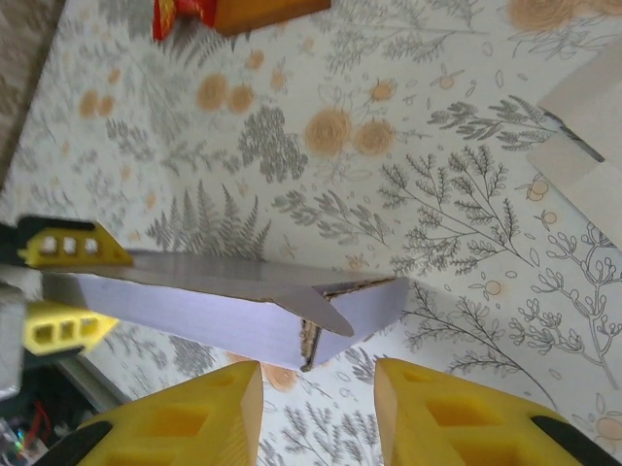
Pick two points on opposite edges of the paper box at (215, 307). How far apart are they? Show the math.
Real size ≈ 20.0 cm
Edge pixels: (43, 288), (382, 327)
Size in the image = √((382 - 43)² + (327 - 288)²) = 341 px
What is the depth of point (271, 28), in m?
0.359
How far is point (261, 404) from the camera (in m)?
0.094
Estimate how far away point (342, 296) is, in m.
0.163
